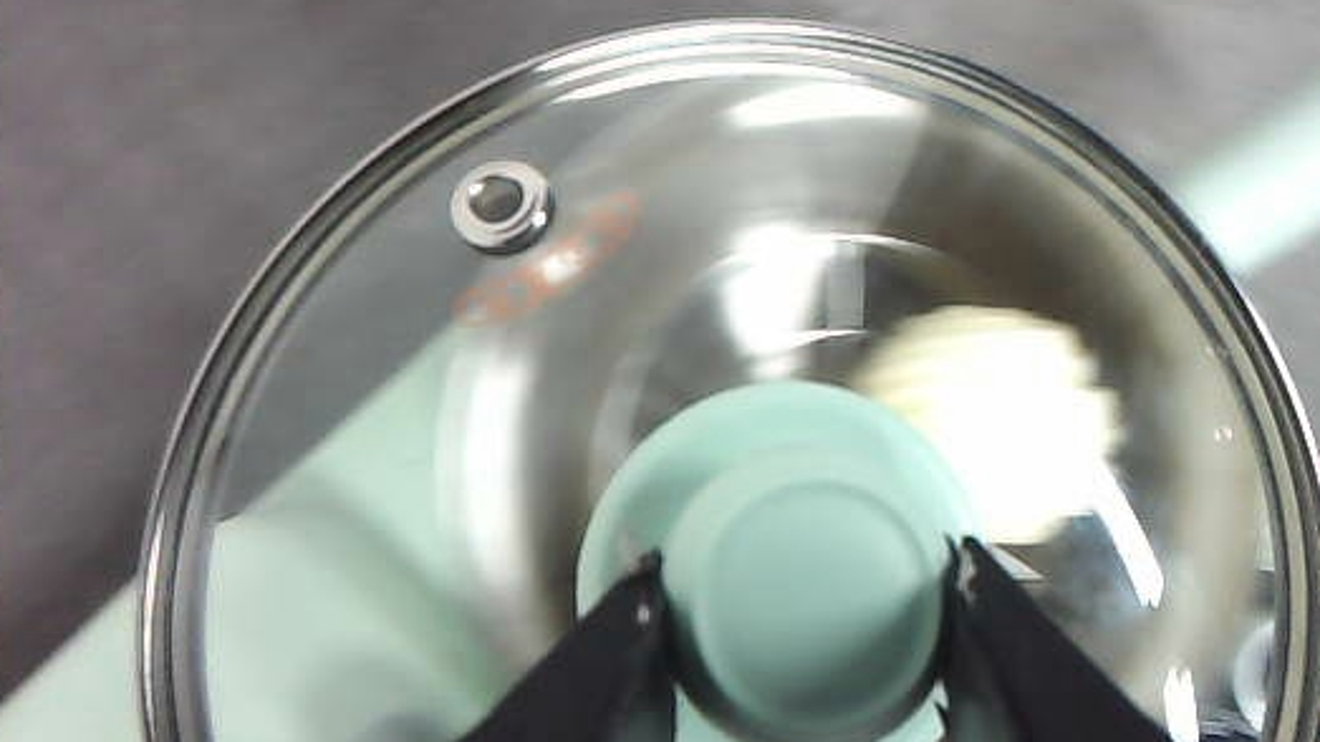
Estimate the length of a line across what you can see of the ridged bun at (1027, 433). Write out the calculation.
True size ≈ 3.8 cm
Edges: (925, 314), (1093, 509)
Apparent size = √((1093 - 925)² + (509 - 314)²) = 257 px
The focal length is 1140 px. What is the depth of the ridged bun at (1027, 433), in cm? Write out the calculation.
Depth = focal length · true size / apparent size = 1140 · 3.8 / 257 = 16.9 cm
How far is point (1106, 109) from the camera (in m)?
0.387
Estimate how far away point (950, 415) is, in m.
0.169
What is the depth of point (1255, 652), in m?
0.161
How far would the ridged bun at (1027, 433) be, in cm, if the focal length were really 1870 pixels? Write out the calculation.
Depth = focal length · true size / apparent size = 1870 · 3.8 / 257 = 27.6 cm
